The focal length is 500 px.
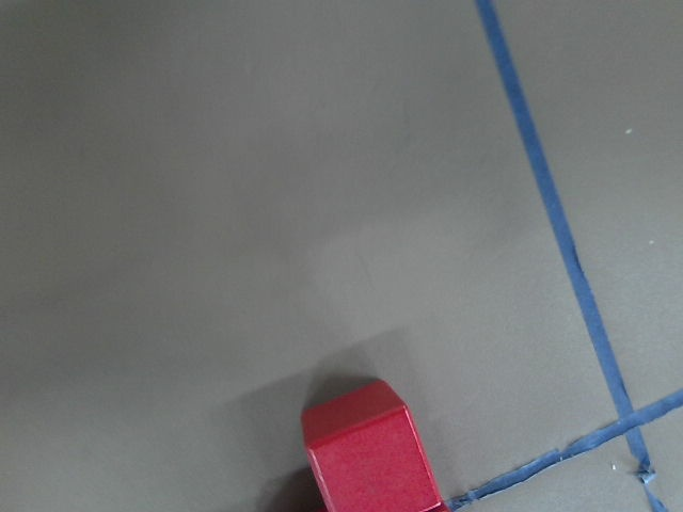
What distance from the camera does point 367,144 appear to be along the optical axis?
30.6 centimetres

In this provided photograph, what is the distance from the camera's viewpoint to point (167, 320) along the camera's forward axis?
0.288 meters

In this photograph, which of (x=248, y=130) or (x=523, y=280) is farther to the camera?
(x=523, y=280)

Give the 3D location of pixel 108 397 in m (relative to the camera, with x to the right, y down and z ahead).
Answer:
(-0.133, 0.079, 0.283)

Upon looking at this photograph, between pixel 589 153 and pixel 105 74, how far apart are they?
0.304 meters

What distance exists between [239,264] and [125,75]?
0.419 feet

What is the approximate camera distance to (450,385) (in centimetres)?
31.1

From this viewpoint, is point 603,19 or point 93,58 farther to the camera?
point 603,19

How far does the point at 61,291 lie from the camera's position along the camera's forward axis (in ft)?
0.920

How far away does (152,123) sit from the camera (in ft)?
0.948

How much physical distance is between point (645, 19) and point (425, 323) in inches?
9.99

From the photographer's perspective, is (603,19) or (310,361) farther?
(603,19)

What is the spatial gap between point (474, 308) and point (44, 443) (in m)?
0.264

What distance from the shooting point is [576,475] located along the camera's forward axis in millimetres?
321

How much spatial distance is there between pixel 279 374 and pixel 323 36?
0.207 m

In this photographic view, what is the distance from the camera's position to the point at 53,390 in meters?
0.279

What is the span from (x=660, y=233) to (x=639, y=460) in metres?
0.152

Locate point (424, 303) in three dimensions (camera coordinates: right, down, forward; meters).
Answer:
(0.051, 0.028, 0.310)

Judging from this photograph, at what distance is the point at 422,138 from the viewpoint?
0.311 metres

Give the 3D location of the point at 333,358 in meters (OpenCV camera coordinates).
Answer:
(-0.005, 0.061, 0.302)

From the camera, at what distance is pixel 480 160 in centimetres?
31.6
